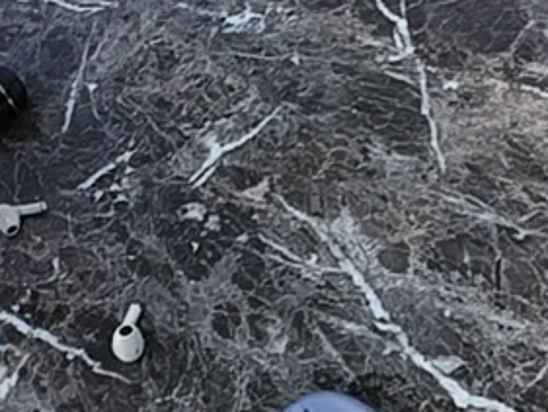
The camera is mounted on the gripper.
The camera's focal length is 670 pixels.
From where the picture was taken, pixel (338, 332) is about 30 cm away.
From where the picture was taken, pixel (242, 92) is about 40 cm away.
From where the picture was taken, pixel (301, 77) is about 40 cm away.
